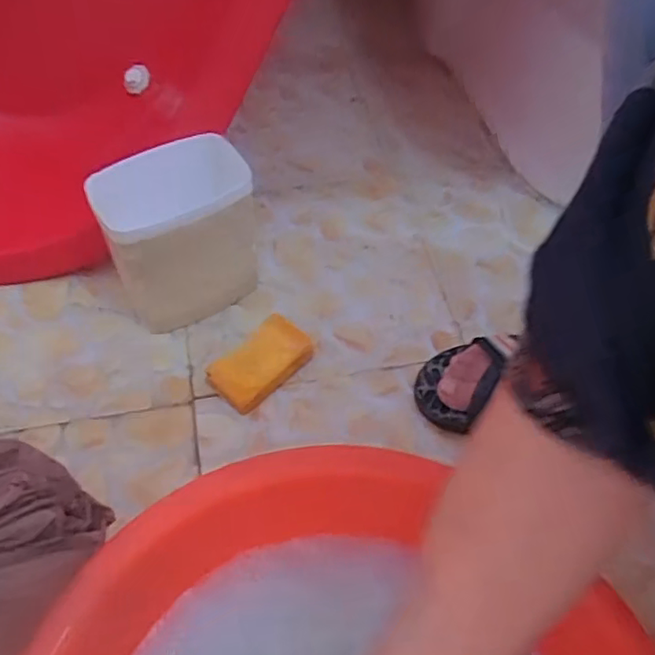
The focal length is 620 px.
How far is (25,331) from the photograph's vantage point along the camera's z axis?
2.177ft

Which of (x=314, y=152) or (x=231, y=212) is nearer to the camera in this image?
(x=231, y=212)

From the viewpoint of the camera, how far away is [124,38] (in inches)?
28.36

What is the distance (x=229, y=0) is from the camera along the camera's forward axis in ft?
2.201

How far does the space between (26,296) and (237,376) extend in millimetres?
275

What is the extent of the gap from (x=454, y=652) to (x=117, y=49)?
747 mm

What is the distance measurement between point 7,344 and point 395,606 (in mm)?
476

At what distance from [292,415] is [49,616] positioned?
28.7 centimetres

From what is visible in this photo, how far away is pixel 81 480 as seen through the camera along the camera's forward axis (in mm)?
572

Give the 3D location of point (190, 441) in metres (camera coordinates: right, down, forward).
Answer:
(-0.133, 0.111, 0.599)

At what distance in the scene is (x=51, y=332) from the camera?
66.6cm

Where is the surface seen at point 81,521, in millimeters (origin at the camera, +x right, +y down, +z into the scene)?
(-172, 136, 428)

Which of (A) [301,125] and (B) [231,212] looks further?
(A) [301,125]

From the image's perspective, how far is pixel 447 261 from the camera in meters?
0.750

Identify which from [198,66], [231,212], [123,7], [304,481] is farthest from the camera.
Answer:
[198,66]

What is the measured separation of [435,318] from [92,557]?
0.424 metres

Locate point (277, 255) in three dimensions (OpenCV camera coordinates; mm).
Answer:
(-58, -84, 711)

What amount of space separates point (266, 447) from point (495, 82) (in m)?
0.728

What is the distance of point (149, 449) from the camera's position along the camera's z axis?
0.595 meters

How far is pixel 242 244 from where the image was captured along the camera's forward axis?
2.094 ft

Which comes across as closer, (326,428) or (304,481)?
(304,481)

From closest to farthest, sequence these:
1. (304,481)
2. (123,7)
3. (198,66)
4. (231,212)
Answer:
(304,481), (231,212), (123,7), (198,66)

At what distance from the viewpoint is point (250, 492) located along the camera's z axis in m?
0.447
